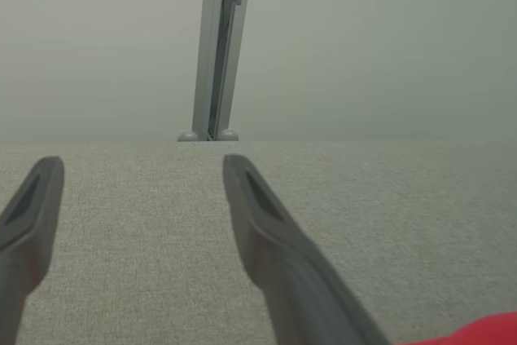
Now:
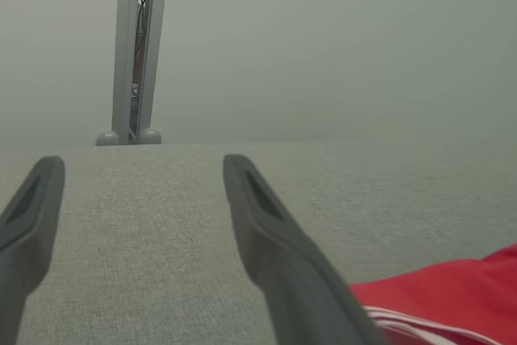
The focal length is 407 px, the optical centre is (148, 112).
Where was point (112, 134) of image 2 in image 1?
[192, 134]
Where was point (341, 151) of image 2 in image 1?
[425, 149]
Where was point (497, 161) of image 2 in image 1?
out of view
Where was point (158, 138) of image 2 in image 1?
[235, 138]
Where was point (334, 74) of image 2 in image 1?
[415, 77]
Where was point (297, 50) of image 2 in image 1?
[377, 53]
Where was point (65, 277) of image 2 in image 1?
[185, 239]
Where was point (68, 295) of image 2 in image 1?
[190, 252]
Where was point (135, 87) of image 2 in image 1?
[216, 90]
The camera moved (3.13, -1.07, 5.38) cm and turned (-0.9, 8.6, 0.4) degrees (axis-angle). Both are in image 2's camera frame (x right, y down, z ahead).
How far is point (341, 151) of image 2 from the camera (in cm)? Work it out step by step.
In image 1: (425, 149)
Lens distortion: small
Corrected for the turn = (425, 149) rotated by (0.9, -8.6, -0.4) degrees = (343, 138)
Disparity in y = 138 − 151 = -13 px
Pixels from centre = 138 − 112 = 26 px
Depth = (focal length × move down − pixels from centre × move ahead) / disparity = (407 × (-1.07) − 26 × 5.38) / (-13) = (-435.49 − 139.88) / (-13) = -575.37 / (-13) = 44.3 cm
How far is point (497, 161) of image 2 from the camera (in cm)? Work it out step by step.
In image 1: out of view, so can't triangulate
Estimated depth ≈ 45.5 cm
